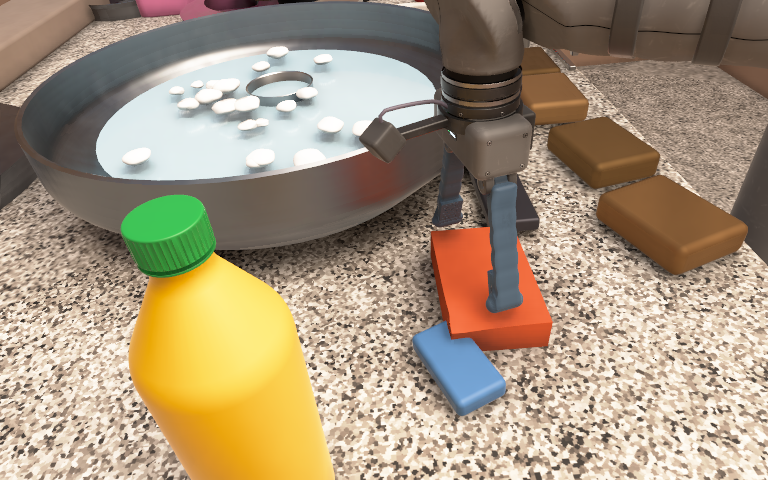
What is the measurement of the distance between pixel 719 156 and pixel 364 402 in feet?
6.90

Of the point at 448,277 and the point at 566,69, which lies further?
the point at 566,69

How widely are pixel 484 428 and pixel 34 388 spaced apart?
1.418 ft

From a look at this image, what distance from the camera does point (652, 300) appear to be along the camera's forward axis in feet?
1.77

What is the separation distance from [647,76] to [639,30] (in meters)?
2.74

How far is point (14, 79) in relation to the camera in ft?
3.98

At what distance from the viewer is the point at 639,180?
71.2 cm

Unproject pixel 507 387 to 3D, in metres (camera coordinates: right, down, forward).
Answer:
(0.112, 0.133, 0.471)

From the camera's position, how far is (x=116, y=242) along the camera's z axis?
27.14 inches

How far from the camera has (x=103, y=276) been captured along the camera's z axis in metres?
0.64

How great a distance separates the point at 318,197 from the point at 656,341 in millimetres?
357

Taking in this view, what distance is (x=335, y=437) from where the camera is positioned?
445 mm

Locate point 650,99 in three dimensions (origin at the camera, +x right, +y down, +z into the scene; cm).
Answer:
(126.0, -66.4, 246.4)

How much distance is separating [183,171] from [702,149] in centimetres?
210.7

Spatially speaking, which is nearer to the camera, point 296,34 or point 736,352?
point 736,352

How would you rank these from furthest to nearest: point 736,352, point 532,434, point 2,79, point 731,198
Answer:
point 731,198 → point 2,79 → point 736,352 → point 532,434

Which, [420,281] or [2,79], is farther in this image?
[2,79]

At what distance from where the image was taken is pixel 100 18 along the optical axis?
1590 millimetres

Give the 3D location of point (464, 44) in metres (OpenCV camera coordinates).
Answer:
(0.058, -0.140, 0.374)

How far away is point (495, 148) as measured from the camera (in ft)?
1.31

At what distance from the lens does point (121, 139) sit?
73.7cm

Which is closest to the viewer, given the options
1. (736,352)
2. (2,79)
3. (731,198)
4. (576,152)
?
(736,352)

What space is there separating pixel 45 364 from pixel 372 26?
30.07 inches
